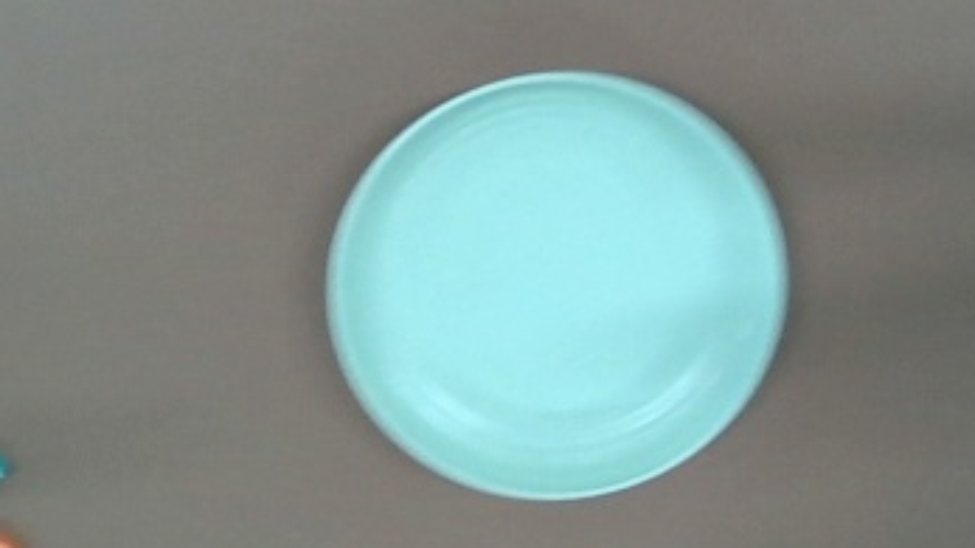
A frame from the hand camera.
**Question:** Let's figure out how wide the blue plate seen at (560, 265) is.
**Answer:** ~7.9 in

